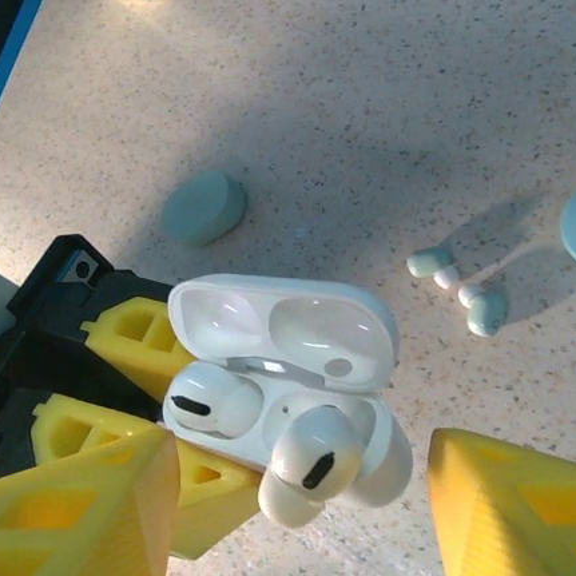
What is the up/down distance the TCP must travel in the tool frame to align with the glossy white charging case seen at (314, 342)? Up by 1.4cm
how much further forward from the gripper tips to the glossy white charging case seen at (314, 342) 1.5cm
